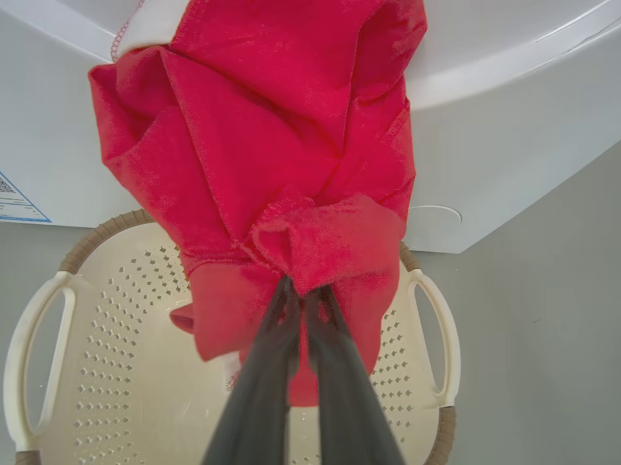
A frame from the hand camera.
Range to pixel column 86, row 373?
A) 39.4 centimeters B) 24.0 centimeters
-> B
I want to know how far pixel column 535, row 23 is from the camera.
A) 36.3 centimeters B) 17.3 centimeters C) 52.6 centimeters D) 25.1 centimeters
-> B
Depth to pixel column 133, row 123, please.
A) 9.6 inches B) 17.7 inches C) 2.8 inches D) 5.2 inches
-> D
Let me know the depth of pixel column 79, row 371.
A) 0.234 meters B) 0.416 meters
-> A
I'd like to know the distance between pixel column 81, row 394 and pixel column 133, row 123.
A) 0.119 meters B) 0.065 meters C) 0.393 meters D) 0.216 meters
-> D
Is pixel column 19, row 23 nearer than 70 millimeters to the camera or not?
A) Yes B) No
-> B
